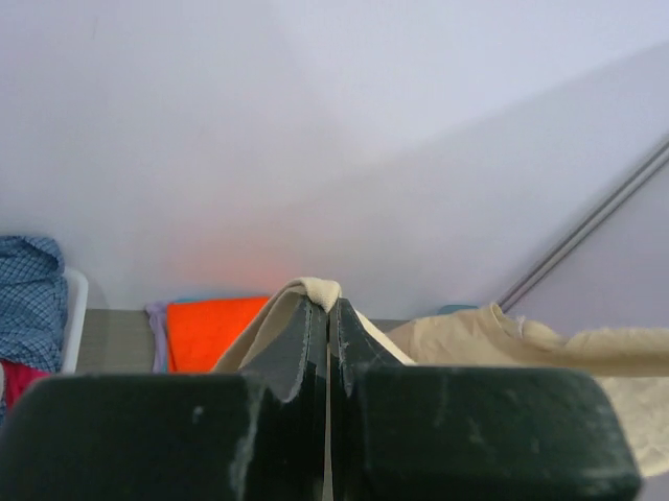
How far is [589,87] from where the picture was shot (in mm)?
631

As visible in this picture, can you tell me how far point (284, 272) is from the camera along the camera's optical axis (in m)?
0.768

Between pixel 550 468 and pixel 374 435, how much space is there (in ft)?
0.042

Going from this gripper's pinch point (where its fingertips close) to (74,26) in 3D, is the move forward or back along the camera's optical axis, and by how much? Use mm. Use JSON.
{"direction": "forward", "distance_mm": 262}

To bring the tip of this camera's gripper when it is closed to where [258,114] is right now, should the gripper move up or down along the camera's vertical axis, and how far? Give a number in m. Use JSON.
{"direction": "up", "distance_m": 0.198}

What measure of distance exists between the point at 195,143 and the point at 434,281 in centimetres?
59.3

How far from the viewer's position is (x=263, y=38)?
465mm

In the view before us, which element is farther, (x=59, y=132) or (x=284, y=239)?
(x=284, y=239)

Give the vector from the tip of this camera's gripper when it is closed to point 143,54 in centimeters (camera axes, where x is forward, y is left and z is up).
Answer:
(29.6, 20.7, 23.5)

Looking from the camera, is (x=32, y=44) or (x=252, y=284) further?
(x=252, y=284)

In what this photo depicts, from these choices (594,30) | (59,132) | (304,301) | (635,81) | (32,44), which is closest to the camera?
(304,301)

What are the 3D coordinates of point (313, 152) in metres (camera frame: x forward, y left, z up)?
(0.594, 0.032, 0.144)

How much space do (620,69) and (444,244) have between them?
15.78 inches

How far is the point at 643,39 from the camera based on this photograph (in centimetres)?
59.2

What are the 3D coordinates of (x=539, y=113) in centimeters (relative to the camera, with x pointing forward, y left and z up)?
(64.5, -32.4, 22.1)

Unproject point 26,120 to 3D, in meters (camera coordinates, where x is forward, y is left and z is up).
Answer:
(0.462, 0.352, 0.151)

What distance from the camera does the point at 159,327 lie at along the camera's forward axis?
0.703m

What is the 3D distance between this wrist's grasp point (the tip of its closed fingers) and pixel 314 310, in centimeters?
2.9

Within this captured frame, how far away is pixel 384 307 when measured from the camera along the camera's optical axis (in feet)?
3.104

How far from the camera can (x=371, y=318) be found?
96.6cm

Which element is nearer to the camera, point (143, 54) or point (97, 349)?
point (143, 54)

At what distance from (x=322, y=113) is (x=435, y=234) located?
0.359m

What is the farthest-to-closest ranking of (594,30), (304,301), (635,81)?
(635,81) → (594,30) → (304,301)

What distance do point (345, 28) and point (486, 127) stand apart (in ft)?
0.934

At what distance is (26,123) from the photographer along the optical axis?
0.464 metres

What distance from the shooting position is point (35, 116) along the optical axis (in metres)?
0.461

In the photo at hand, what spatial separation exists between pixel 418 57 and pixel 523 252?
56.5 cm
